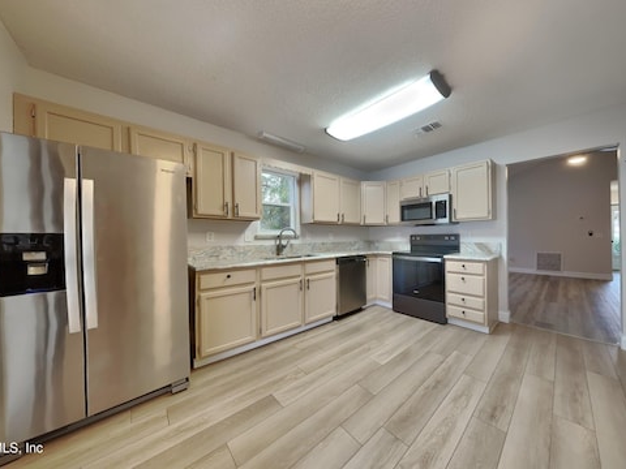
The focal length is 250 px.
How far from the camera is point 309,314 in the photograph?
3031mm

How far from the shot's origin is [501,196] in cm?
302

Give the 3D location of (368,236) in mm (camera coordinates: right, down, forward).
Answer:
(1173, 38, 4840)

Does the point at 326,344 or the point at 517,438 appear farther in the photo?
the point at 326,344

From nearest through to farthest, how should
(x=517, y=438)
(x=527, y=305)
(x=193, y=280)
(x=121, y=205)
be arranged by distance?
(x=517, y=438)
(x=121, y=205)
(x=193, y=280)
(x=527, y=305)

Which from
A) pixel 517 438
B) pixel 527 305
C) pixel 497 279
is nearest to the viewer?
pixel 517 438

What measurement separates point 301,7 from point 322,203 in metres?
2.45

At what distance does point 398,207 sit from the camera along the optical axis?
3.92 meters

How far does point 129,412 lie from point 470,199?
12.9ft

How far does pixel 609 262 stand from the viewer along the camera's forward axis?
16.0ft

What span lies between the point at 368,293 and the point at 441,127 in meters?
2.54

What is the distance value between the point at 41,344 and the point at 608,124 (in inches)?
197

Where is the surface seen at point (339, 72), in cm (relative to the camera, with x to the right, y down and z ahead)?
(24, -129, 195)

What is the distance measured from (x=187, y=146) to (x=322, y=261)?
1911 millimetres

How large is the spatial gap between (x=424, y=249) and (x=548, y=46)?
9.12 ft

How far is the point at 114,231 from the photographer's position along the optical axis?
179 centimetres

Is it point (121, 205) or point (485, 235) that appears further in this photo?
point (485, 235)

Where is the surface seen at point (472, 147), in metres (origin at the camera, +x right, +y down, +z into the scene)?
(2.33, -1.25, 3.30)

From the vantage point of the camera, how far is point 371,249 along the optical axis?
477 centimetres

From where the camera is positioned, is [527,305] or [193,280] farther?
[527,305]

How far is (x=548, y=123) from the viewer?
260 centimetres

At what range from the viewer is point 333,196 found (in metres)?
3.84

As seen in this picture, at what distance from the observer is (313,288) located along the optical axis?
309cm
